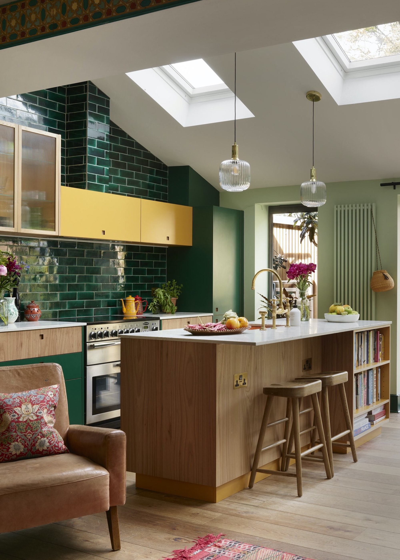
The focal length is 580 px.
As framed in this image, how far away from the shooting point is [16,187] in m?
4.67

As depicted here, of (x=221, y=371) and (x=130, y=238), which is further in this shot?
(x=130, y=238)

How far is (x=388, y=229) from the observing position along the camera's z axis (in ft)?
20.4

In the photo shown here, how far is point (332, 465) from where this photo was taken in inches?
157

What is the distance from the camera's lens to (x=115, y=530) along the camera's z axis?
9.23ft

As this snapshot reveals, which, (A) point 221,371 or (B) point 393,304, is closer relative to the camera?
(A) point 221,371

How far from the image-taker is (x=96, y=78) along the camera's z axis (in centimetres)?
337

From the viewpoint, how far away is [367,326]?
4727mm

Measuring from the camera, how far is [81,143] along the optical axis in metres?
5.50

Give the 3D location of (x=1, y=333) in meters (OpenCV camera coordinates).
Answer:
(-1.44, 0.39, 4.23)

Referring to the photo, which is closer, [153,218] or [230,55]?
[230,55]

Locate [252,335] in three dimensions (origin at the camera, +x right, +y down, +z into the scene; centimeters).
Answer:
(33, 35, 367)

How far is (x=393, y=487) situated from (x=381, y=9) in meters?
2.82

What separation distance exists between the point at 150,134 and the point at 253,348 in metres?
3.35

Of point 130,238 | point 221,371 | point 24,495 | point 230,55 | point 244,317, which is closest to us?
point 24,495

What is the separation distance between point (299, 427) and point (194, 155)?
12.3ft

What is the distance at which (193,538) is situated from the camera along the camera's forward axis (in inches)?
114

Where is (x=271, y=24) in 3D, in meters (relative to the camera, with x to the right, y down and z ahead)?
(0.33, -1.16, 2.65)

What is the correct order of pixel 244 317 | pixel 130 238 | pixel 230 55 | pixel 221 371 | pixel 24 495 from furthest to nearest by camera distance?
pixel 244 317 → pixel 130 238 → pixel 230 55 → pixel 221 371 → pixel 24 495

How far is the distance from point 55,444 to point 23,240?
2.63 metres

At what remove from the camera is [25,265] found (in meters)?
5.02

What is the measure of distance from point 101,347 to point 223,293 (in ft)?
6.71

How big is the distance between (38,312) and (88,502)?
268 cm
